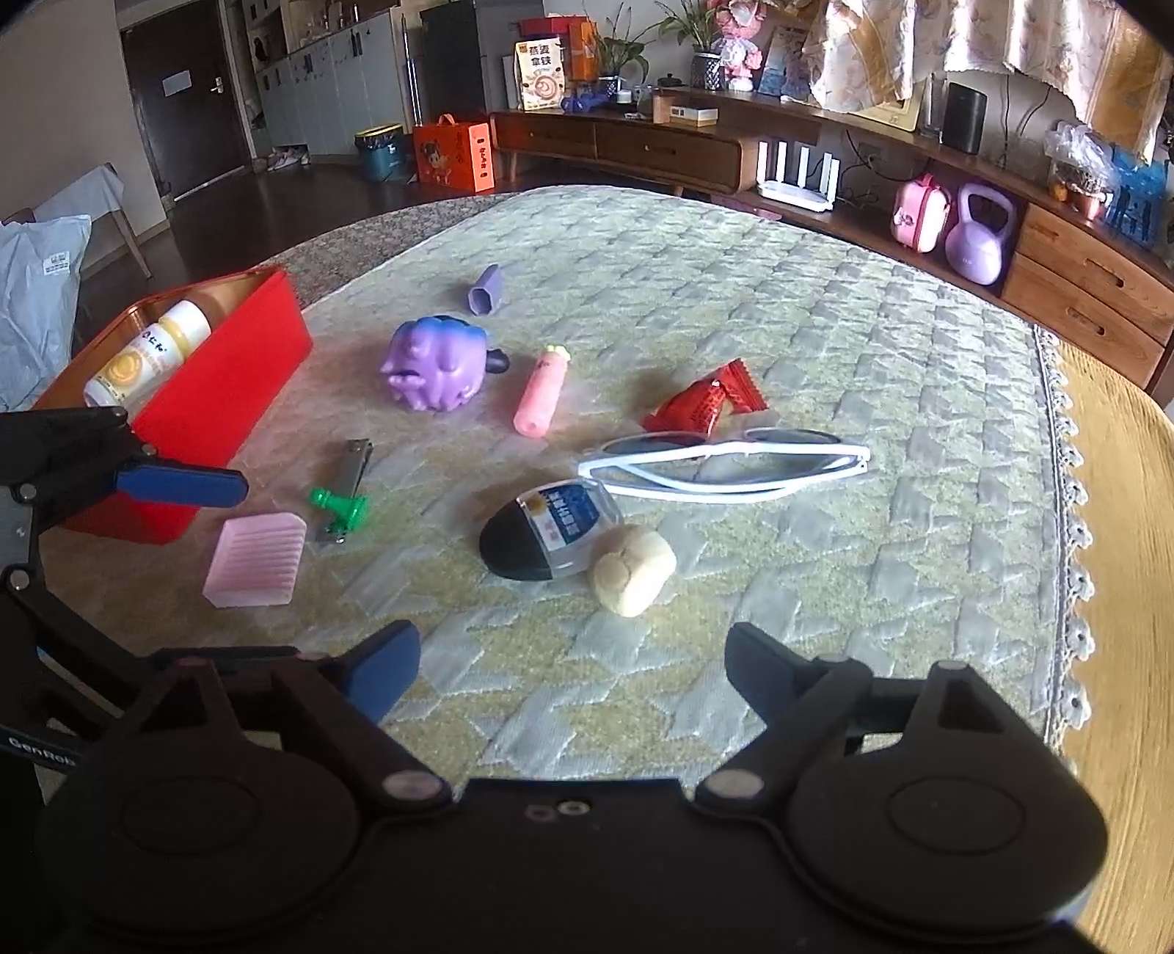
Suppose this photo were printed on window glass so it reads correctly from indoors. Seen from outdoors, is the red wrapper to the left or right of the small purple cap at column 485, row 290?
left

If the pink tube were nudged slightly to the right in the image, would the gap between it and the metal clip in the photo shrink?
no

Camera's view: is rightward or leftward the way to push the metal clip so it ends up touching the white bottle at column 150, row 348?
leftward

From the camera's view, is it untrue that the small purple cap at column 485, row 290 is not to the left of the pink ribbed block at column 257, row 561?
no

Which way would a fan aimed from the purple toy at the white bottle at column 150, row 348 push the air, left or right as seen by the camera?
left

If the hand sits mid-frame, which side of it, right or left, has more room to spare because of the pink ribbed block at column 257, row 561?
right

